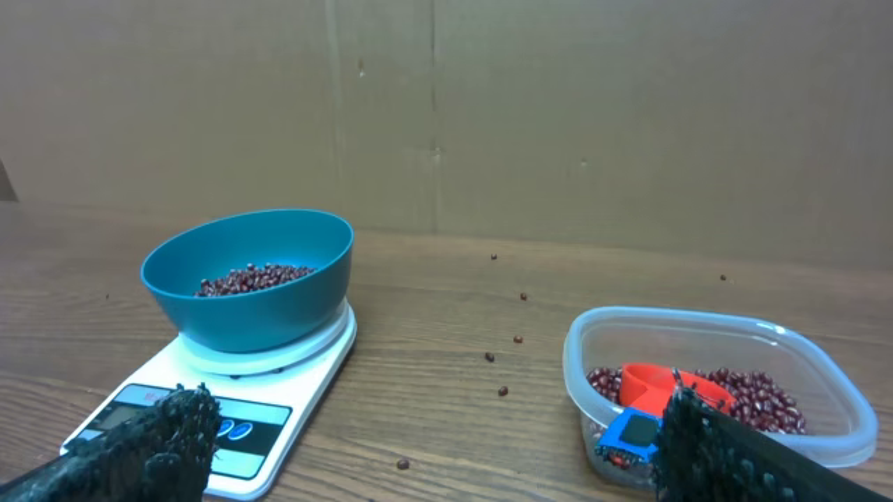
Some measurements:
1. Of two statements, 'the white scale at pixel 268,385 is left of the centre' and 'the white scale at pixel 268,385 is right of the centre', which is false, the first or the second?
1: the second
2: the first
1
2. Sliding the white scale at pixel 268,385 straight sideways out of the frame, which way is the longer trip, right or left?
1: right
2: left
1
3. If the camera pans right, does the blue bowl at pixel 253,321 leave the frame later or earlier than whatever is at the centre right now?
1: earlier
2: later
1
